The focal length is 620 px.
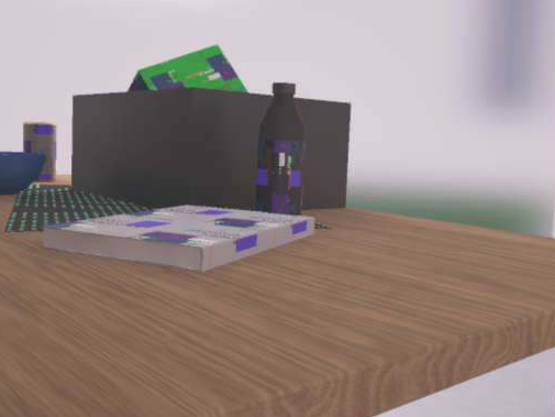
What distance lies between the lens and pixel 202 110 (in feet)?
2.700

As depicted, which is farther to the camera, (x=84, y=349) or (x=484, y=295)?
(x=484, y=295)

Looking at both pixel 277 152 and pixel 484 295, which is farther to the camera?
pixel 277 152

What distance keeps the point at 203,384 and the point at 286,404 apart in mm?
37

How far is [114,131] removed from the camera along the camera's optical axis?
0.987m

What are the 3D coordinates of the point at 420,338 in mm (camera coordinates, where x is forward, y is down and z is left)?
(355, 73, -80)

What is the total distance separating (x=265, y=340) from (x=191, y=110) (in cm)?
52.7

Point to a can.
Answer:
(42, 143)

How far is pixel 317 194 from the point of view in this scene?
977 millimetres

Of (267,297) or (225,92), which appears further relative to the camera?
(225,92)

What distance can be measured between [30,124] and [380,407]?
112.1 centimetres

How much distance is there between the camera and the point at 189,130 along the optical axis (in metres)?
0.820

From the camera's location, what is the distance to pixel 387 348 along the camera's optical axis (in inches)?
13.20

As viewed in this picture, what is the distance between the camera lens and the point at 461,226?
0.863 m

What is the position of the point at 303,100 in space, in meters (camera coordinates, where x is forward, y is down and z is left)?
(0.937, -0.162, -0.040)

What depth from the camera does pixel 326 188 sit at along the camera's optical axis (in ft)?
3.246

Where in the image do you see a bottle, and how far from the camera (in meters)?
[280, 154], 0.768 meters

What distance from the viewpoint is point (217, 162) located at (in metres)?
0.847

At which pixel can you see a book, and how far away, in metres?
(179, 236), 0.544 metres

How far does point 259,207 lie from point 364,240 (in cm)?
15.3
